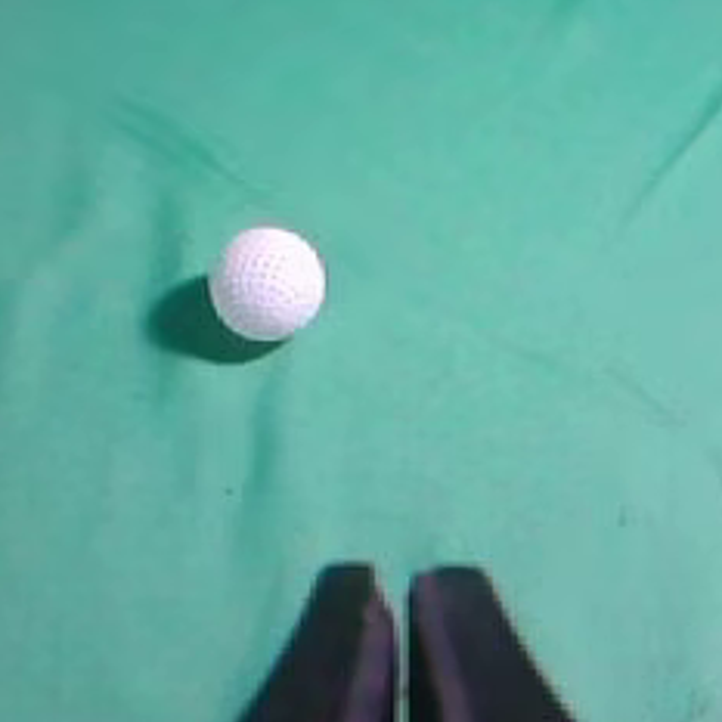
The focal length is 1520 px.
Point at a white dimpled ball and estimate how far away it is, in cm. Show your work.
Pixel: (264, 286)
Endpoints: (236, 333), (299, 238)
Apparent size = sqrt((299 - 236)^2 + (333 - 238)^2) = 114 px
Actual size: about 4.0 cm
Distance = focal length * actual size / apparent size = 1520 * 4.0 / 114 = 53.3 cm
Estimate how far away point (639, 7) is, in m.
0.65
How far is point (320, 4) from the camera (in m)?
0.67
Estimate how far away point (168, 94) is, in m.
0.63
